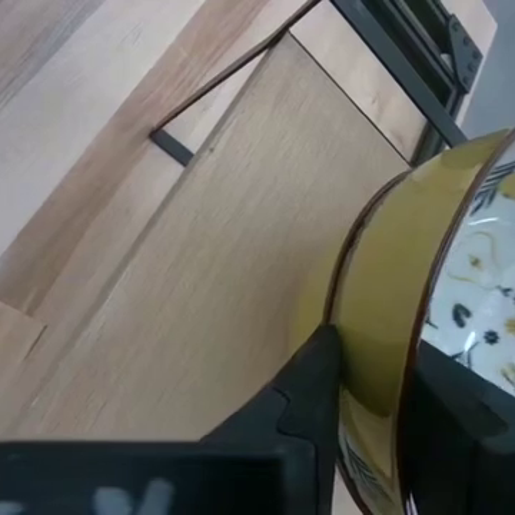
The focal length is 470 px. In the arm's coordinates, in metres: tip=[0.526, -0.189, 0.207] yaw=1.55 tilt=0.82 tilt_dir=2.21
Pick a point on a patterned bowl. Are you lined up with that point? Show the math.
Patterned bowl: at (478, 269)
Where the gripper would land if lowered vertically: (227, 329)
Error right in the image: about 0.070 m
Error up in the image: about 0.020 m
Image right, in the arm's axes = (cos(yaw), sin(yaw)) = (cos(1.55), sin(1.55)) = (0.021, 1.000)
Image up, in the arm's axes = (-sin(yaw), cos(yaw)) = (-1.000, 0.021)
Move = error right * image right + error up * image up = 0.070 * (0.021, 1.000) + 0.020 * (-1.000, 0.021) = (-0.019, 0.070) m
Goal = tip + move = (0.526, -0.189) + (-0.019, 0.070) = (0.507, -0.119) m
Distance to move = sqrt((-0.019)^2 + 0.070^2) = 0.073 m
Lined up (within 0.02 m)? 0.073 >= 0.02, so no
